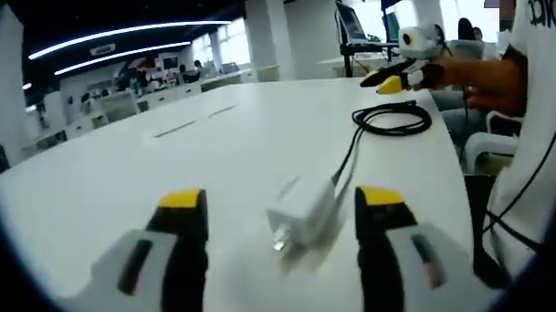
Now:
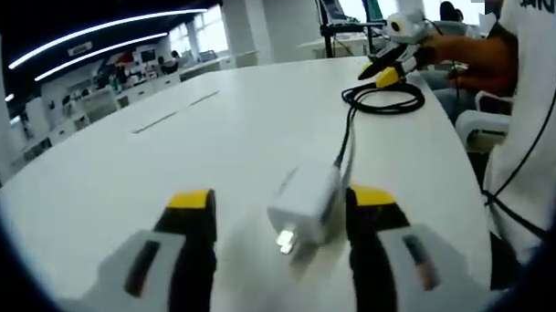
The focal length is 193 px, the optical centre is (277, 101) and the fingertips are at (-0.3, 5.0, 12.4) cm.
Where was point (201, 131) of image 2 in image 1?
[215, 142]
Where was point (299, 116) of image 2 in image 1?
[308, 134]
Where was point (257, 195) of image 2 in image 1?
[258, 201]
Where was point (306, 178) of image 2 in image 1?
[304, 186]
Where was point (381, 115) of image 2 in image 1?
[387, 136]
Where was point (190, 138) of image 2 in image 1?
[204, 147]
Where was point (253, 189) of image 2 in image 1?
[255, 195]
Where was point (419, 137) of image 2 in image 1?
[421, 157]
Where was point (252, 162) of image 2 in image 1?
[257, 173]
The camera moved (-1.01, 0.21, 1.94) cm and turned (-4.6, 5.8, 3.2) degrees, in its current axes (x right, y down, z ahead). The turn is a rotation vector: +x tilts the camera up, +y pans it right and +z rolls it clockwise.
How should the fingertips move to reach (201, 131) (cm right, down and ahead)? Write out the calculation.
Same point in image 1: (215, 142)
Lens distortion: small
With the camera's turn undone = (215, 142) rotated by (4.6, -5.8, -3.2) degrees = (196, 131)
Shift in x = 196 - 201 = -5 px, too small to triangulate
Depth by eye ≈ 31.4 cm
Right of the camera ≈ -13.3 cm
Down from the camera ≈ 5.3 cm
Offset = (right, down, depth) - fingertips = (-13.3, 5.3, 31.4) - (-0.3, 5.0, 12.4) = (-13.0, 0.3, 19.0) cm
Between the fingers? no
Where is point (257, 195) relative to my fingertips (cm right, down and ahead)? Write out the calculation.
Same point in image 1: (258, 201)
Lens distortion: too large to triangulate
Depth by eye ≈ 15.2 cm
Right of the camera ≈ -1.7 cm
Down from the camera ≈ 8.2 cm
Offset = (right, down, depth) - fingertips = (-1.7, 8.2, 15.2) - (-0.3, 5.0, 12.4) = (-1.4, 3.2, 2.8) cm
Between the fingers? no
